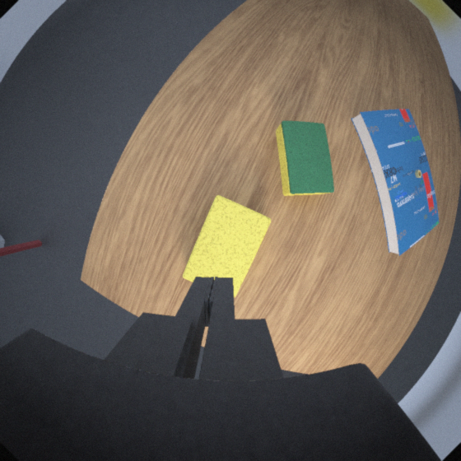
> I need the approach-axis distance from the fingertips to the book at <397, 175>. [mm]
103 millimetres.
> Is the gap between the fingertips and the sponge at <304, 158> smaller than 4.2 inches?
No.
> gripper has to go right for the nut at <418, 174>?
Yes.
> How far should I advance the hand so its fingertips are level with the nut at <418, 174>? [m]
0.104 metres.
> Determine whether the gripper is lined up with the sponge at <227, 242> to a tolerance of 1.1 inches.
Yes.
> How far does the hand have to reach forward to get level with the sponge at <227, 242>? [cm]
9.1 centimetres.
